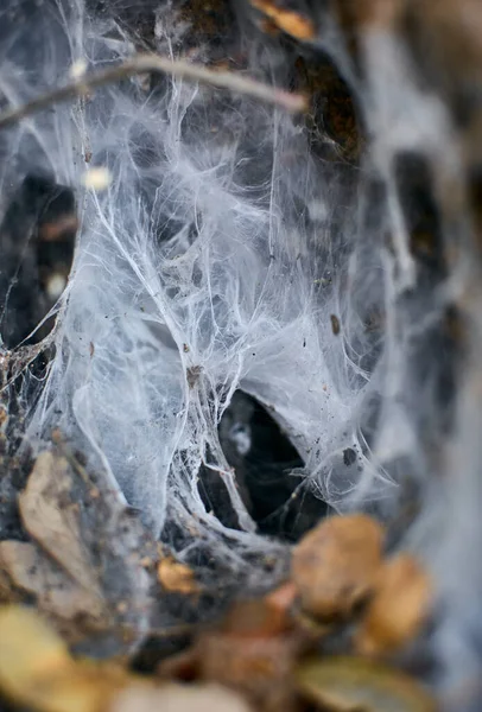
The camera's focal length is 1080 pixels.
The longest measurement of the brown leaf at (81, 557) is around 4.3cm.
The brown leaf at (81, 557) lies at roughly 21.5cm from the camera.
